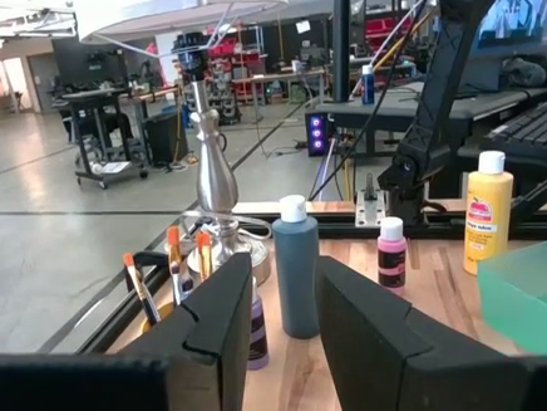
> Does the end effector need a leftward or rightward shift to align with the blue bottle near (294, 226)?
right
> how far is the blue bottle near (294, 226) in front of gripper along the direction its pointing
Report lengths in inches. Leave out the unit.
11.6
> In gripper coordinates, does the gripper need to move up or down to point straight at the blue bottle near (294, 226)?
down
